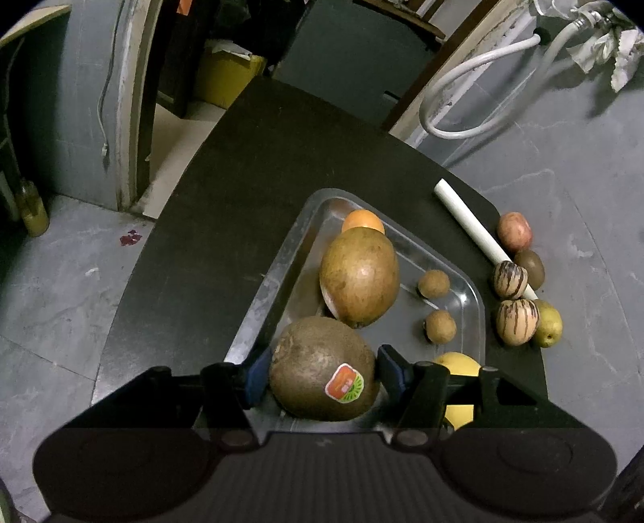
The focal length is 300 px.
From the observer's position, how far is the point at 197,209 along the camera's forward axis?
199mm

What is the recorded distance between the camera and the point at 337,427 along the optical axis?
0.172m

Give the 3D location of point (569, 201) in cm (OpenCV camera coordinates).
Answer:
(39.1, -12.6, 35.3)

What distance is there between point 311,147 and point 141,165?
87.3cm

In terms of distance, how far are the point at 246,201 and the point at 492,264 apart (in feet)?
1.078

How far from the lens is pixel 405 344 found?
0.229 meters

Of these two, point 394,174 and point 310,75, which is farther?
point 310,75

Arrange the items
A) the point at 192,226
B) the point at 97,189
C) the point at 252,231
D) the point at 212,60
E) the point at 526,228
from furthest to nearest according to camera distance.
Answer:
the point at 212,60 > the point at 97,189 > the point at 526,228 > the point at 252,231 > the point at 192,226

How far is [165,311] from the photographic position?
157mm

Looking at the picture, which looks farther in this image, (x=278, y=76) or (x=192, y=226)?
(x=278, y=76)

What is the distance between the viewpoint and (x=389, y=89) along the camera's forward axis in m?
0.882

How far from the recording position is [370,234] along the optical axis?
192mm

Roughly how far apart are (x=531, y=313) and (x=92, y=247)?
1174 millimetres

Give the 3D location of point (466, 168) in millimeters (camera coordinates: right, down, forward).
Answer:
(330, -261, 620)

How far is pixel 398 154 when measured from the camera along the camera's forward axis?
38.4 centimetres

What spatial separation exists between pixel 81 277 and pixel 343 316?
0.993 metres

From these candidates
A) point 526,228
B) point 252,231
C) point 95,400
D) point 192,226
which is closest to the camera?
point 95,400

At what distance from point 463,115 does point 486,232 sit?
1.352ft

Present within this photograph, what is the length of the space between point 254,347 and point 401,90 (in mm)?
1052

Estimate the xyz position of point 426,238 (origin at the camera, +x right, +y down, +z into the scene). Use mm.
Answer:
(109, -45, 316)

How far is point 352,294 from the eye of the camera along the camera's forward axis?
0.176 metres

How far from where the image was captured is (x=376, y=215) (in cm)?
26.4
